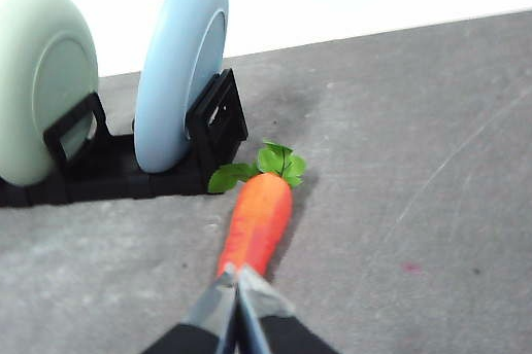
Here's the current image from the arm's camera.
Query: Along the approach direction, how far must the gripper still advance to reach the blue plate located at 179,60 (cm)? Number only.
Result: 24.1
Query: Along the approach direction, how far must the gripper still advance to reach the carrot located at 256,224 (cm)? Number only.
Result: 17.7
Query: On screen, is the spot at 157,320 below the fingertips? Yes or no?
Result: yes
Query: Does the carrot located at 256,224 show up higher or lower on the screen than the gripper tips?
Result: higher
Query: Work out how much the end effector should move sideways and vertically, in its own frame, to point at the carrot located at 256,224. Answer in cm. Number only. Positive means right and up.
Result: 1.3, -6.6
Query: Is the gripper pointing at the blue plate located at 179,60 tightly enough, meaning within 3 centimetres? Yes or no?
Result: no
